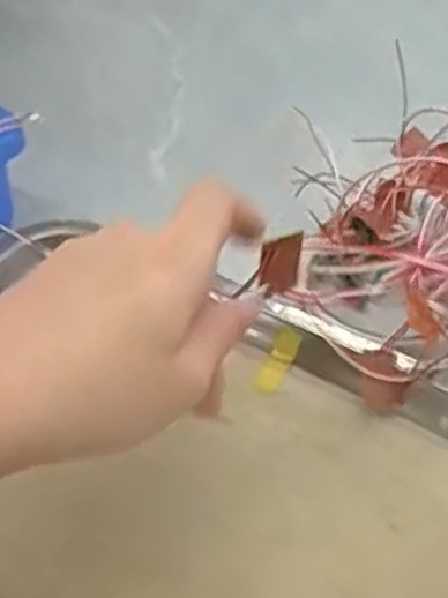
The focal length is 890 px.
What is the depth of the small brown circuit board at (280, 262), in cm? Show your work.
Endpoints: (284, 235), (275, 294)
Actual size ≈ 2.3 cm
Size in pixels = √((284 - 275)² + (294 - 235)²) = 60 px
Depth = focal length × actual size / size in pixels = 890 × 2.3 / 60 = 34.1 cm
